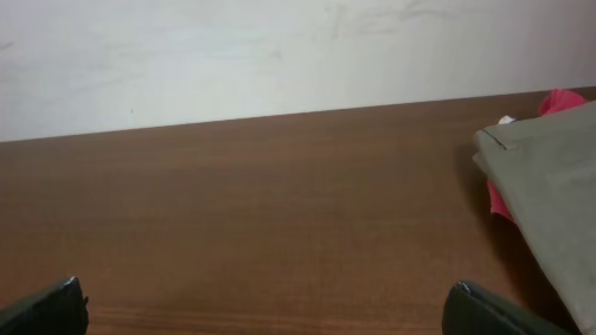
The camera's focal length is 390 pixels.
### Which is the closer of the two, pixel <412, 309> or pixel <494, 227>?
pixel <412, 309>

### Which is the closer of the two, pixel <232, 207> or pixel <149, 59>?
pixel <232, 207>

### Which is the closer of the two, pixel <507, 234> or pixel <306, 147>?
pixel <507, 234>

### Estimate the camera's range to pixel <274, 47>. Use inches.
22.6

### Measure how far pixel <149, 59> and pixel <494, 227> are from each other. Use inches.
20.7

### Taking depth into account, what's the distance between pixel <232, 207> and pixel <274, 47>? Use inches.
10.7

